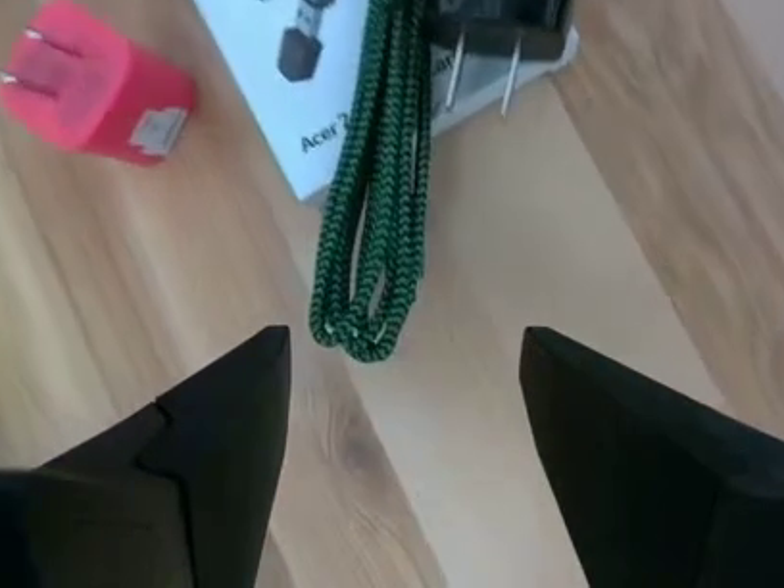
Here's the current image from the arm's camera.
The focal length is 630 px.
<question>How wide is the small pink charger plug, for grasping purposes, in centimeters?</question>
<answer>approx. 3.3cm</answer>
